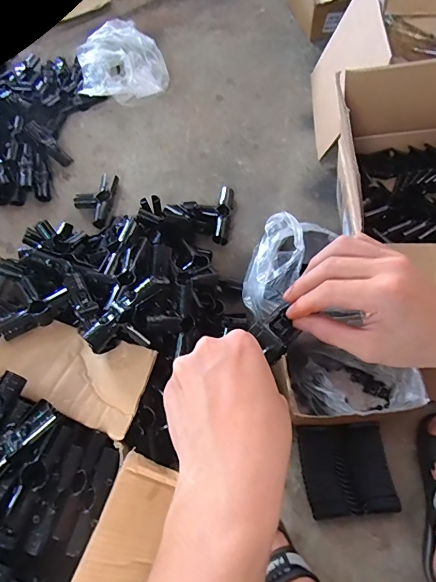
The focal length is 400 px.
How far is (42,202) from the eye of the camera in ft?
3.07

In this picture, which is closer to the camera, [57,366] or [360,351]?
[360,351]

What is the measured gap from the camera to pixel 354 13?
910mm

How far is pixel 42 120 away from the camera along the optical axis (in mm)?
1014

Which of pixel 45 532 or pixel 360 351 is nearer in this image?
pixel 360 351

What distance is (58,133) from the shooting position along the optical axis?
3.403ft

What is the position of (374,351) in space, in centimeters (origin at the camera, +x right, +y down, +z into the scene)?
(12.1, 4.7, 31.0)

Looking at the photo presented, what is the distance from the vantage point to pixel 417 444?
0.66 meters

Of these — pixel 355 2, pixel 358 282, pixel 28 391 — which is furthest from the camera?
pixel 355 2

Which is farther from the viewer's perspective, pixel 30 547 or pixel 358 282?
pixel 30 547

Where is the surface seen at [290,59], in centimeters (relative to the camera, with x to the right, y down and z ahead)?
(20.7, -66.0, 114.5)

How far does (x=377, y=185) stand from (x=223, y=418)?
2.137 feet

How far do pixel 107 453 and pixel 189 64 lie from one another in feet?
3.43

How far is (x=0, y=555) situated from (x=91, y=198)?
667 millimetres

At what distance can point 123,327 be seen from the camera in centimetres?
59.5

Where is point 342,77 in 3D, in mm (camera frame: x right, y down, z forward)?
(217, -371, 698)

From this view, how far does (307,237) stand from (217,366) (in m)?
0.56

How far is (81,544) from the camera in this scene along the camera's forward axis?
0.51 m

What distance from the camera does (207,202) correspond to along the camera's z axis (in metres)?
0.92

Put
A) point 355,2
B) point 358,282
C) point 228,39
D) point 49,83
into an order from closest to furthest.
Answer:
point 358,282 → point 355,2 → point 49,83 → point 228,39

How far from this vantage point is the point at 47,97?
1.03 metres

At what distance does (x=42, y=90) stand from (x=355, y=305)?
1.08 meters

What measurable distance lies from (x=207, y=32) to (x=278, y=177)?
606mm
